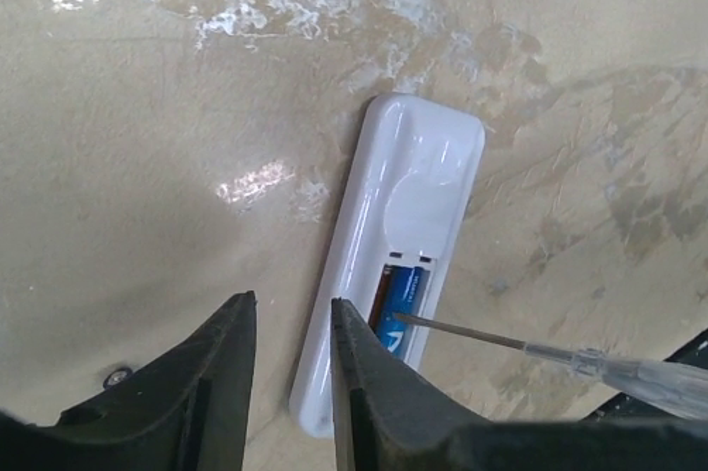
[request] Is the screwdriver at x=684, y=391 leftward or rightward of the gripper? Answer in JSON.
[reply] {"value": "right"}
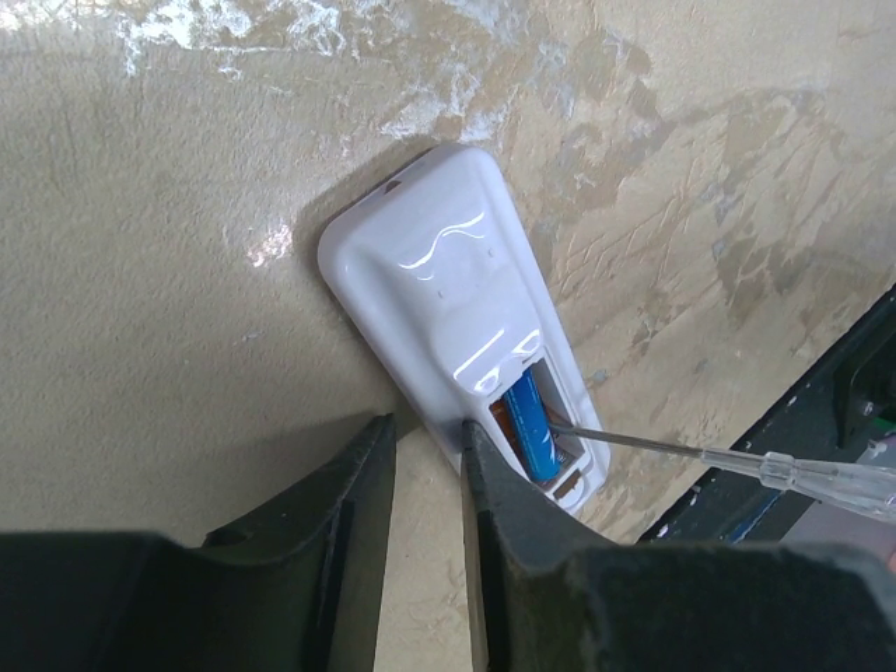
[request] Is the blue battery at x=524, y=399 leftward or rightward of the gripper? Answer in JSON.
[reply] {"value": "right"}
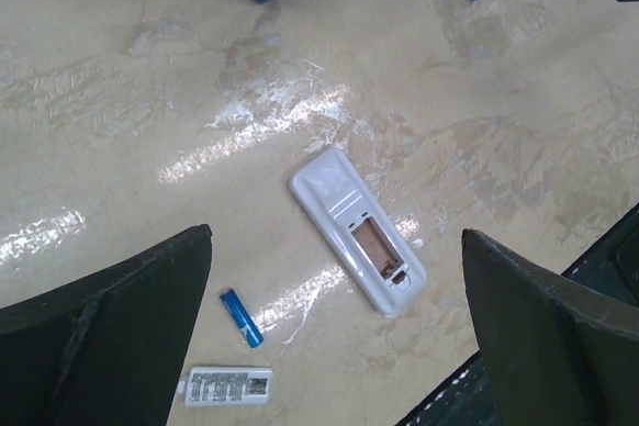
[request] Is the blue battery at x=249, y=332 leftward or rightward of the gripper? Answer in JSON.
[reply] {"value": "left"}
